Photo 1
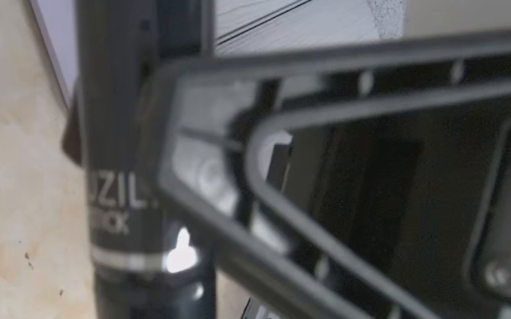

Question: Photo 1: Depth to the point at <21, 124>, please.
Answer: 11.9 inches from the camera.

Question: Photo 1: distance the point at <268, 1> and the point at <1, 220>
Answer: Around 19.4 inches, point to point.

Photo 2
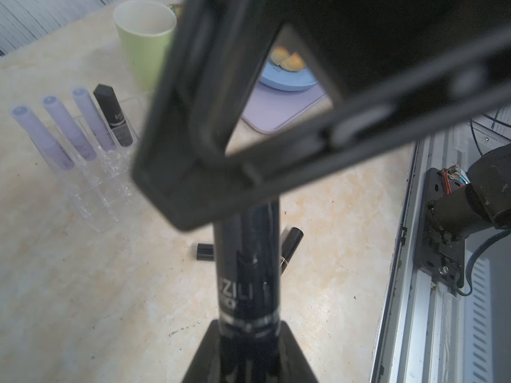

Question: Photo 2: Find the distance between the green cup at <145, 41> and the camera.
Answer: 11.2 inches, roughly.

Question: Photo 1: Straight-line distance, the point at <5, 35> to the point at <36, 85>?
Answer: They're about 1.7 inches apart.

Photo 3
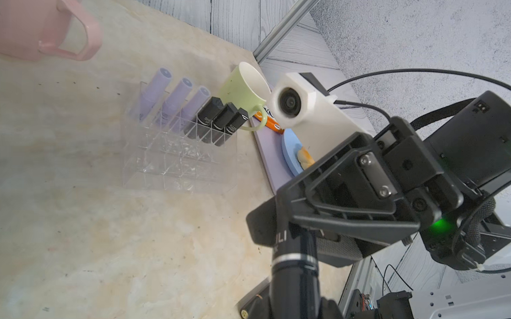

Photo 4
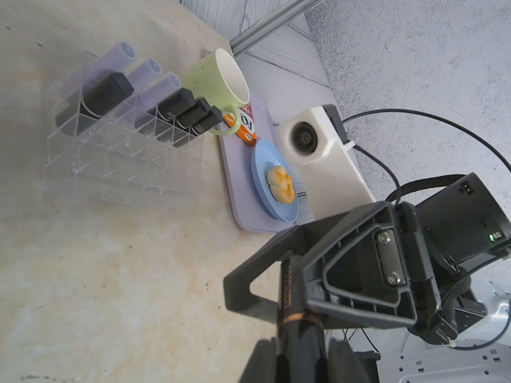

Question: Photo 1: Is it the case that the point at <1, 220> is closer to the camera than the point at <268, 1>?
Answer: yep

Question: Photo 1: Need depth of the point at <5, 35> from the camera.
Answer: Close to 12.6 inches.

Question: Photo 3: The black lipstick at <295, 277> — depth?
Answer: I'd say 3.2 inches.

